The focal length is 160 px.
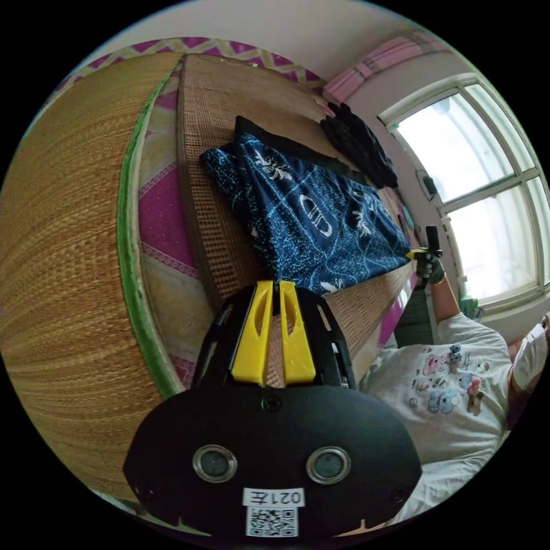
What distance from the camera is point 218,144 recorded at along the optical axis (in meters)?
0.212

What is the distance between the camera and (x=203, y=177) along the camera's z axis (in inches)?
7.51

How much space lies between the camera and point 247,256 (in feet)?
0.676

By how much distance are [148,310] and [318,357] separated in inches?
6.37

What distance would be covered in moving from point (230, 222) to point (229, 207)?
0.075 ft

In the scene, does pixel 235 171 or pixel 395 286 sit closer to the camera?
pixel 235 171

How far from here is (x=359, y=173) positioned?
50.2 cm

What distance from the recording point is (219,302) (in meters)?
0.175

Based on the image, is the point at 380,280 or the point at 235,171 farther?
the point at 380,280

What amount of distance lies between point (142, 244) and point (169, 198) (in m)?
0.073

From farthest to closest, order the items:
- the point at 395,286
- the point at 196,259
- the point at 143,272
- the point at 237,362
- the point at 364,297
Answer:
the point at 395,286
the point at 364,297
the point at 196,259
the point at 143,272
the point at 237,362

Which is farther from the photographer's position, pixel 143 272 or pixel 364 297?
pixel 364 297

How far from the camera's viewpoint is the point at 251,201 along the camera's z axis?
18.9 cm

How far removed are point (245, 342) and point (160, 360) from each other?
0.392 feet

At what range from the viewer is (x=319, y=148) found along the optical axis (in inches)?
16.11

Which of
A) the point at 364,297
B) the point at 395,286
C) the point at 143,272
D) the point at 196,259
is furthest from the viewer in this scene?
the point at 395,286

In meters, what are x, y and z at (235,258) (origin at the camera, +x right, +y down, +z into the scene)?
(-0.054, -0.026, 0.197)

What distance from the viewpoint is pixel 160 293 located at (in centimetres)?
15.2

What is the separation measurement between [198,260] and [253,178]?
0.419ft

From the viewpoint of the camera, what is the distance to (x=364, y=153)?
459 millimetres

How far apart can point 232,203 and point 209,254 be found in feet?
0.242

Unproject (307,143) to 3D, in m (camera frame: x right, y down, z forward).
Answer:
(0.089, -0.406, 0.377)

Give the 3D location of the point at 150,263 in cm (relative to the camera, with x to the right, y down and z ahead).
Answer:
(-14.7, -1.8, 15.1)
